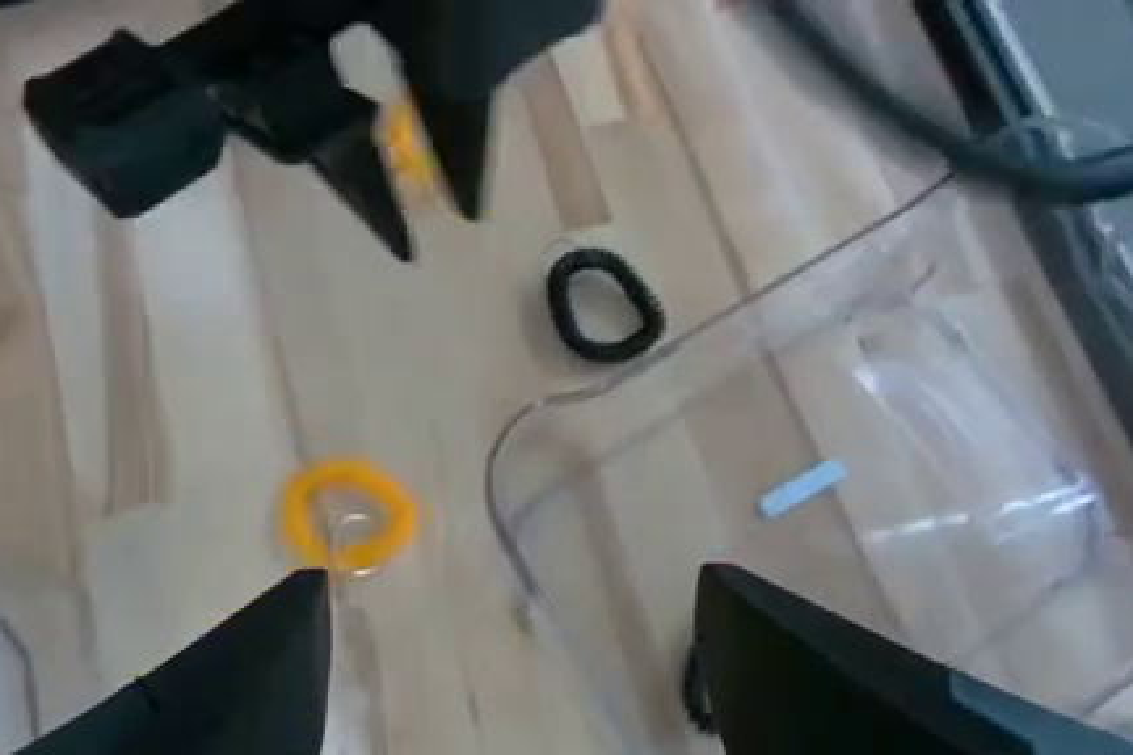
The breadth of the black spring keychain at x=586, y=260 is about 5.5 cm.
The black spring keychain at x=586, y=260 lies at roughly 38.7 cm from the camera.
